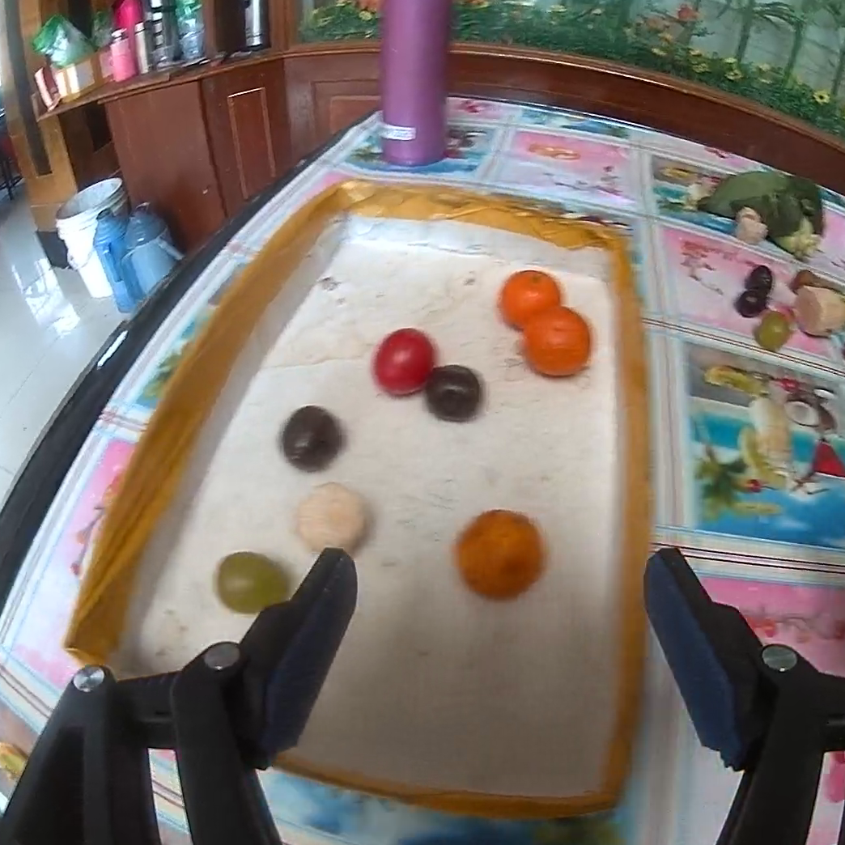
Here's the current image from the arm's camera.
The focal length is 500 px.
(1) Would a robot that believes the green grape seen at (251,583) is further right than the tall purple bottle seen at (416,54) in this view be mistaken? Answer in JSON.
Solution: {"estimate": "yes"}
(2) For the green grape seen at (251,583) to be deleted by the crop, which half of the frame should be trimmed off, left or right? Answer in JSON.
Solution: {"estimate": "left"}
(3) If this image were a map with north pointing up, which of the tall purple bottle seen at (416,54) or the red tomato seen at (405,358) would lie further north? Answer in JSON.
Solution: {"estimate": "the tall purple bottle"}
